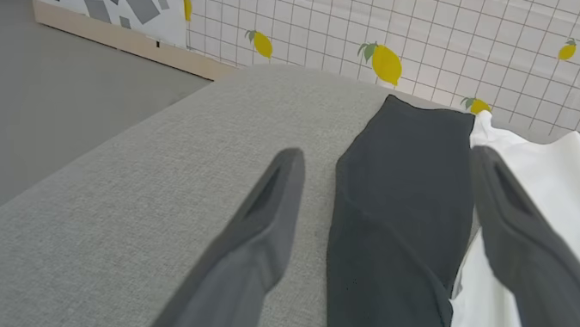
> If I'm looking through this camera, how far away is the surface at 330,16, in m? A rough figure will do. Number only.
1.02
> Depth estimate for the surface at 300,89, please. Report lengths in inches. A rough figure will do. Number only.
20
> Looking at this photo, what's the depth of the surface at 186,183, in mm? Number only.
353
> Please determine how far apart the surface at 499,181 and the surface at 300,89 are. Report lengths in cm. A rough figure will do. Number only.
42
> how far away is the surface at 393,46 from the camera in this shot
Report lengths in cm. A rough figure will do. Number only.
99
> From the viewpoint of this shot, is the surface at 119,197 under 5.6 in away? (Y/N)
N
